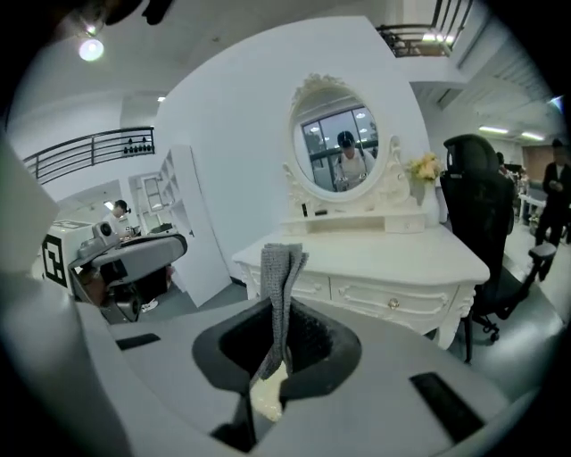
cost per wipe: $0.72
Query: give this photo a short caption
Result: gripper holding grey fabric near a white vanity
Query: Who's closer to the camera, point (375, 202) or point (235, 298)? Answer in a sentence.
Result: Point (375, 202) is closer to the camera.
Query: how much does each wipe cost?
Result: $0.72
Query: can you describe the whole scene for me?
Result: a wide, fisheye view from a gripper shows a piece of grey textured fabric held up in front of a white vanity with an ornate mirror. there's a black office chair to the right and a few people around the bright indoor space. railings can be seen on an upper level.
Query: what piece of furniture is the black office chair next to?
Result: the white dressing table
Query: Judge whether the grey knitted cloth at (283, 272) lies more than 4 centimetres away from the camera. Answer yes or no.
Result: Yes
